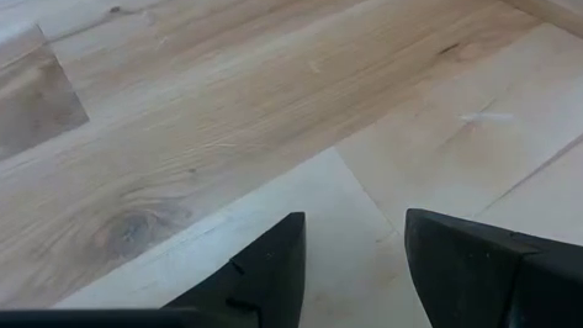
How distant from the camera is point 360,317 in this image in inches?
4.30

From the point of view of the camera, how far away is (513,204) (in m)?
0.127

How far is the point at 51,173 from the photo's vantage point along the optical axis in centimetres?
11.7

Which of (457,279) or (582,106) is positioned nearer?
(457,279)

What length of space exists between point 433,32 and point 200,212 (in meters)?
0.110

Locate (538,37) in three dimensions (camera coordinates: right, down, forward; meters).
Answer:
(0.102, -0.052, 0.157)

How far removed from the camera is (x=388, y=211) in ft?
0.400

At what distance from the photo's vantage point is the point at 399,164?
0.128 meters

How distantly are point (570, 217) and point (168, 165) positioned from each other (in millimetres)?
131

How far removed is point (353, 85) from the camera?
0.455ft

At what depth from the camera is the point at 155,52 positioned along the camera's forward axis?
136 millimetres

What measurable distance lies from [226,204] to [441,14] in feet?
0.375

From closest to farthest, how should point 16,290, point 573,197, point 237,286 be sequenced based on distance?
point 237,286
point 16,290
point 573,197

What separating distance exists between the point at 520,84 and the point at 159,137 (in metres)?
0.132

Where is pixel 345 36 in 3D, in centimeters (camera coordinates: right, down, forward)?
(2.0, -4.7, 14.7)

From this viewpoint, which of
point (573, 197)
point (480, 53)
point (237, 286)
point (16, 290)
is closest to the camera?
point (237, 286)

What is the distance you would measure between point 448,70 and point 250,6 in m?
0.077

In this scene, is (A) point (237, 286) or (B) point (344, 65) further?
(B) point (344, 65)

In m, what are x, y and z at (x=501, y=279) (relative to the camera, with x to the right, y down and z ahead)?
(0.033, 0.018, 0.061)

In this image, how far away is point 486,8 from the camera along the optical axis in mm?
161

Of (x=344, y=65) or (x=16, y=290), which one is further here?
(x=344, y=65)

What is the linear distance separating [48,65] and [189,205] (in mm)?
65

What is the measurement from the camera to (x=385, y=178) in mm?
126
